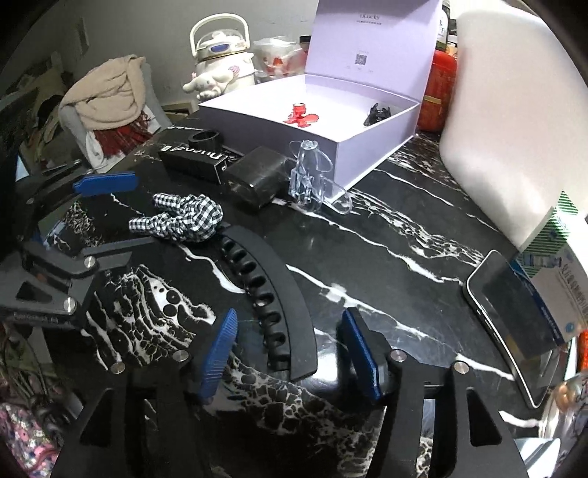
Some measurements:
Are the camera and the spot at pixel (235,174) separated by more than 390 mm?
No.
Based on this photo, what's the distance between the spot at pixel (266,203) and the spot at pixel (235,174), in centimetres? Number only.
3.6
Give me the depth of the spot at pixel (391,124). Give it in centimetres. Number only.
19.7
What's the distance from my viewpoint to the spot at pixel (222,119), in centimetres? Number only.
22.7
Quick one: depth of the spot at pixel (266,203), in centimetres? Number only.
18.4
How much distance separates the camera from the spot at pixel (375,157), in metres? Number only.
0.216
